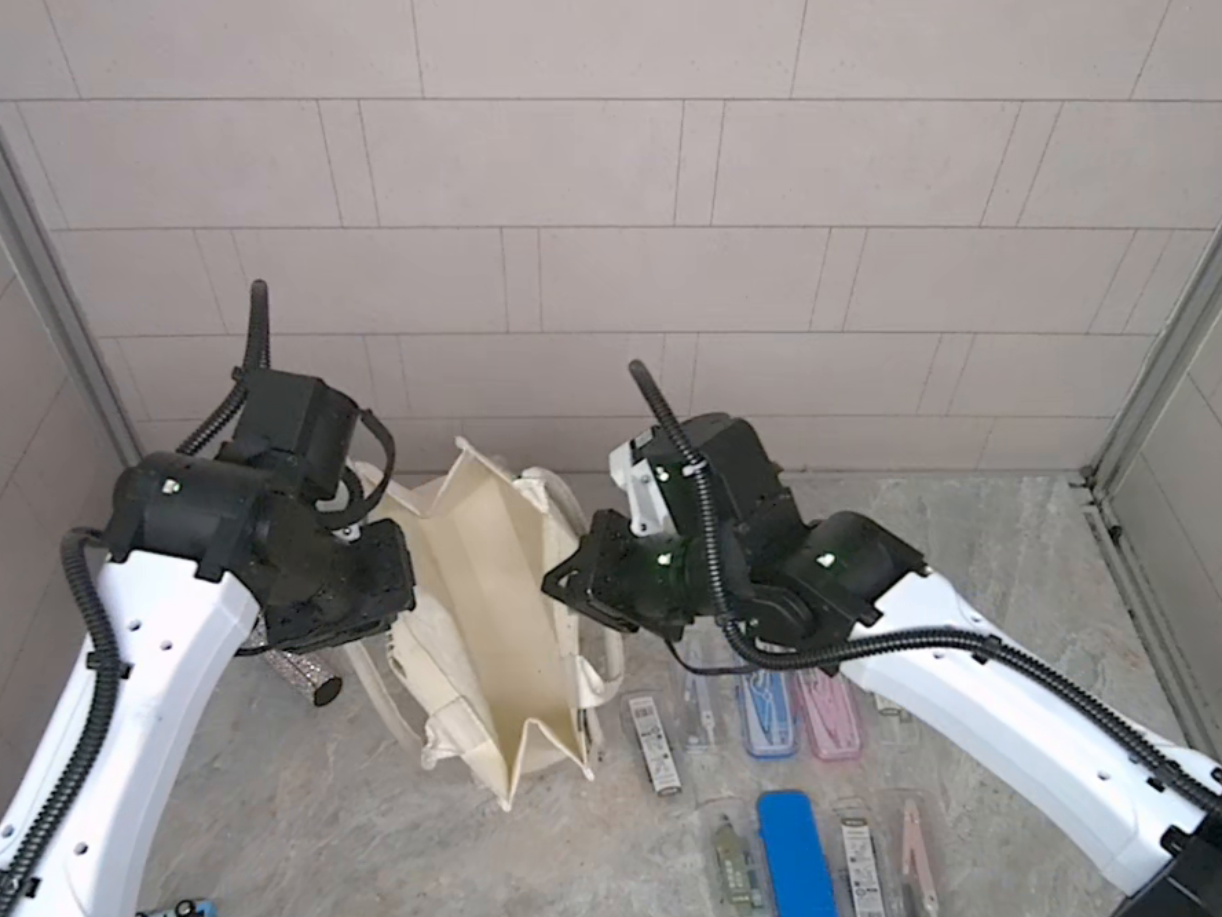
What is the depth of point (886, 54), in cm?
88.1
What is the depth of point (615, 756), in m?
0.971
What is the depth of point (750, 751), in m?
0.981
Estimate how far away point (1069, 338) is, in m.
1.100
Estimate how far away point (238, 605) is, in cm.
49.2
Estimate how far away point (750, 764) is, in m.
0.971
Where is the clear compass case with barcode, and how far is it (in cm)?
(864, 844), 90.3 cm
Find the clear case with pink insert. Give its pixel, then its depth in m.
(921, 892), 0.881 m
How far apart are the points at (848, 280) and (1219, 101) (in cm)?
35.0
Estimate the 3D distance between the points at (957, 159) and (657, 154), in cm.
28.3
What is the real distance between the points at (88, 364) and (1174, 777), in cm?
106.1
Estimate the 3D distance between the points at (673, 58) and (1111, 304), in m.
0.538
